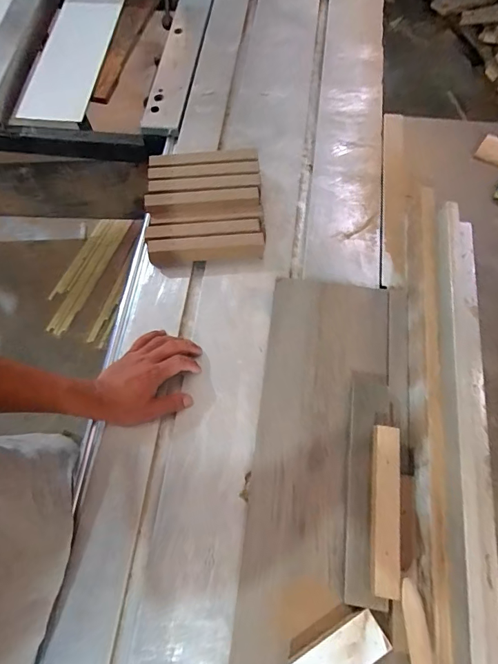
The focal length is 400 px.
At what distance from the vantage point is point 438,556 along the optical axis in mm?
420

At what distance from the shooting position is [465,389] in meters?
0.46

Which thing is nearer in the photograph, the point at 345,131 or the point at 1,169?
the point at 345,131

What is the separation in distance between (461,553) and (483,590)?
0.04 metres

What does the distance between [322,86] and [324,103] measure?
0.04m

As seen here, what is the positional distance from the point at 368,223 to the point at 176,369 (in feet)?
1.24

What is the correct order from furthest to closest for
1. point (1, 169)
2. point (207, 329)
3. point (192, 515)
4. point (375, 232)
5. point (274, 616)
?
point (1, 169) > point (375, 232) > point (207, 329) > point (192, 515) > point (274, 616)

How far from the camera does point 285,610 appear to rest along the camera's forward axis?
17.53 inches

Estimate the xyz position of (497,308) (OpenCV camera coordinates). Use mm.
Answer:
(341, -33, 582)

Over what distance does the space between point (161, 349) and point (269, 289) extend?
0.607 feet

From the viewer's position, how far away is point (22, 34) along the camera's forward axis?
0.95m

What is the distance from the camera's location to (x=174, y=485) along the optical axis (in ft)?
1.65

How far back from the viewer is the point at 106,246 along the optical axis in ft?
5.37

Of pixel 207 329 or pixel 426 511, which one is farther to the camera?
pixel 207 329

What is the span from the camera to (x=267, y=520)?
47.9 centimetres

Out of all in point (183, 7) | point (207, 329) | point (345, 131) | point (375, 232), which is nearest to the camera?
point (207, 329)

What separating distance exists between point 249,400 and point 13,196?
1.30 metres

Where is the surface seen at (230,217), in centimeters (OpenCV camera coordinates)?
(-3.2, -17.6, 60.4)

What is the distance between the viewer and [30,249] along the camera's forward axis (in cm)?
157.5

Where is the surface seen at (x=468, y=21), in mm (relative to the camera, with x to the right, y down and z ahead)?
(902, -1292, 1721)

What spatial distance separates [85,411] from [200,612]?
0.27 m

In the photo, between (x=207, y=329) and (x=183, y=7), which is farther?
(x=183, y=7)

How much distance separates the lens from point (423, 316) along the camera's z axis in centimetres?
52.7
